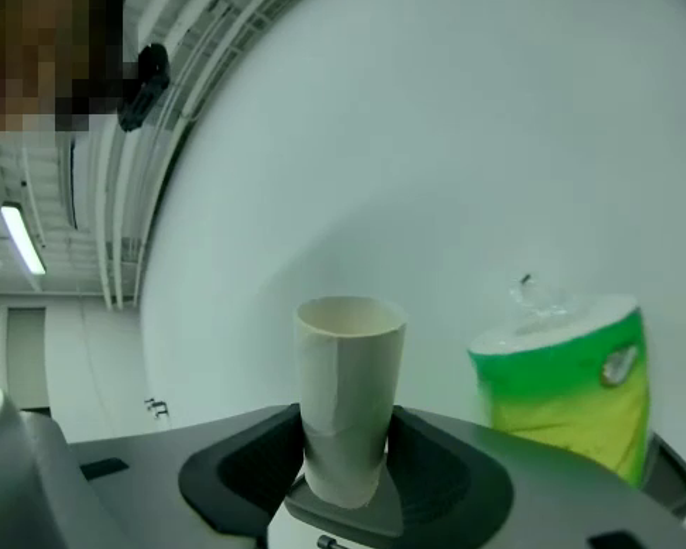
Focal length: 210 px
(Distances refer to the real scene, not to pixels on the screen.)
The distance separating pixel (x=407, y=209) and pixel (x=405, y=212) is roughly 0.3 centimeters.
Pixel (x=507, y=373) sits 7.1 centimeters from the camera.
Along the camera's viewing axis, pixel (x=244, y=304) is 34.2 centimeters out.
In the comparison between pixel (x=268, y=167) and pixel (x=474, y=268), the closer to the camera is pixel (x=474, y=268).
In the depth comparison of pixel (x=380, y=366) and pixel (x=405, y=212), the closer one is pixel (x=380, y=366).
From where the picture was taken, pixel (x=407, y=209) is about 18.8 centimeters away.
